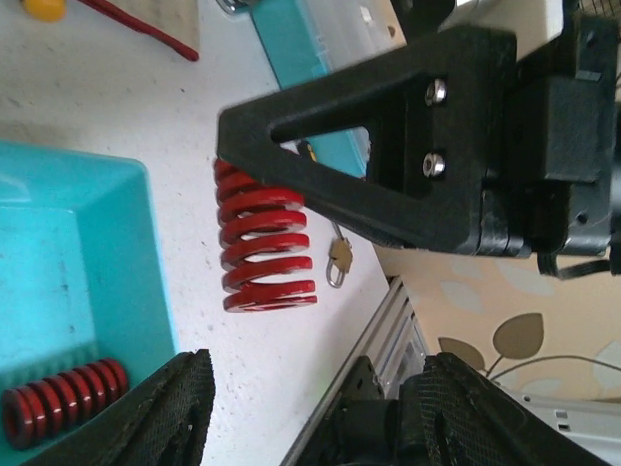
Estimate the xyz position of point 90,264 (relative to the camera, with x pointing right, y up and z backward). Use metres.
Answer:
(-0.140, -0.020, -0.249)

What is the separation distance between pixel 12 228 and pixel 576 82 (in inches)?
10.80

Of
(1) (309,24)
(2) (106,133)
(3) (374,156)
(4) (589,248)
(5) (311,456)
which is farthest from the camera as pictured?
(1) (309,24)

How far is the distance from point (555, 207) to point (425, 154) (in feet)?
0.120

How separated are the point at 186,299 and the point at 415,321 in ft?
1.636

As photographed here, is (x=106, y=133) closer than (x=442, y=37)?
No

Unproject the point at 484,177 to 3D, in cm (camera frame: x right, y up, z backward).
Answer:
(4.7, 1.5, -10.4)

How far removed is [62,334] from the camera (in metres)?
0.232

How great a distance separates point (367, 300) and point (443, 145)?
485mm

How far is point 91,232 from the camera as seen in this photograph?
0.814 feet

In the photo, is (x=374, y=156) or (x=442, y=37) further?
(x=374, y=156)

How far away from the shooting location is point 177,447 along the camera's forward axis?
78mm

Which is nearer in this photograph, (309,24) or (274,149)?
(274,149)

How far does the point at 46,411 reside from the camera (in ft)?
0.631

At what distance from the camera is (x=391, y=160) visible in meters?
0.128

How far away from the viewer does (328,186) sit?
10.5 cm

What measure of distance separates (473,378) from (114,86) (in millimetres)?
335

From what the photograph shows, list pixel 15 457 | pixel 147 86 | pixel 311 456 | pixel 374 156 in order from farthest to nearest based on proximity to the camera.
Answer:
1. pixel 311 456
2. pixel 147 86
3. pixel 15 457
4. pixel 374 156

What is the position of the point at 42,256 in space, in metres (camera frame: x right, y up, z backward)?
(-0.160, -0.014, -0.234)

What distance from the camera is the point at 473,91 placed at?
10.4cm

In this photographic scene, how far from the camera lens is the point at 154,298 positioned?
0.720 ft

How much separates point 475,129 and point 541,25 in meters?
0.038

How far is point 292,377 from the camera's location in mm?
393
